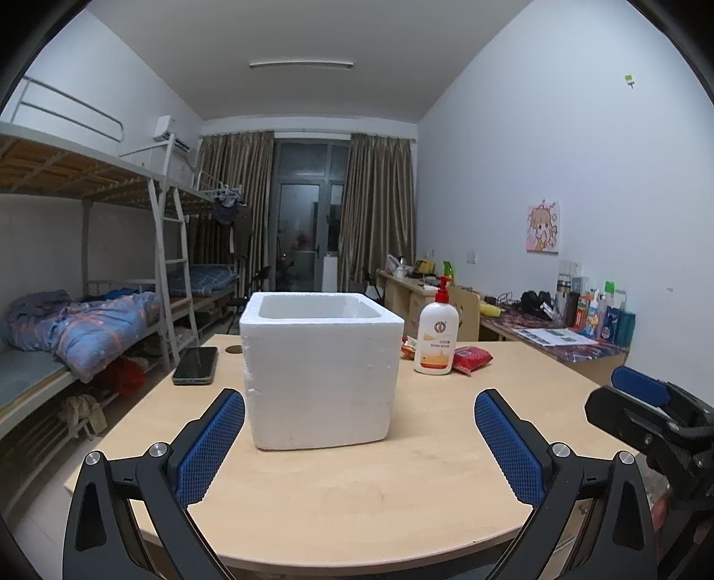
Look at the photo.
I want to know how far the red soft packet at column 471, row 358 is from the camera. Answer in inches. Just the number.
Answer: 21.5
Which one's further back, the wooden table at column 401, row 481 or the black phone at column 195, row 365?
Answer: black phone
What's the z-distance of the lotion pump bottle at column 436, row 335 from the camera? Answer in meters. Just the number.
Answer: 0.517
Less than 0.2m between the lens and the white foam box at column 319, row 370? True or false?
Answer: False.
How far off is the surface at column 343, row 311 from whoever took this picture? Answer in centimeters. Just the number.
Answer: 43.8
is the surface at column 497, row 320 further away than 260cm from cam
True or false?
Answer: False.
